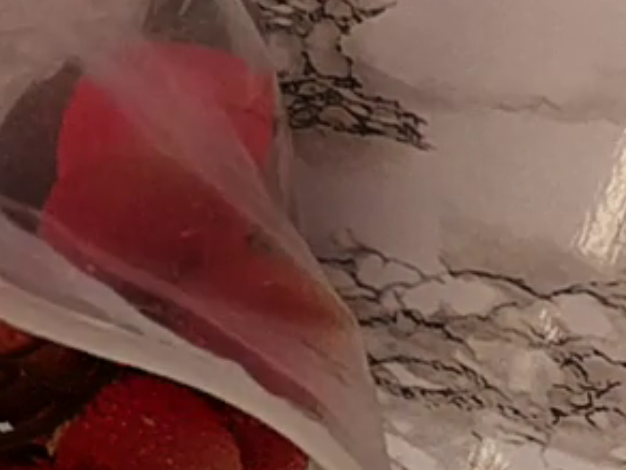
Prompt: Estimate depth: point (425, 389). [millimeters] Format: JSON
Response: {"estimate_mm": 259}

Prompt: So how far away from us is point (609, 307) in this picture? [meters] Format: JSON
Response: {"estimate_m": 0.238}

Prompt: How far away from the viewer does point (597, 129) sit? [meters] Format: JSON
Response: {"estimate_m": 0.244}

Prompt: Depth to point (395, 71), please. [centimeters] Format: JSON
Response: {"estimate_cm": 27.1}

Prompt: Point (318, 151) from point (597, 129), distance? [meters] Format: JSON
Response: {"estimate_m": 0.103}

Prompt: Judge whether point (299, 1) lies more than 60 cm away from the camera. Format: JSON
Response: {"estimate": false}

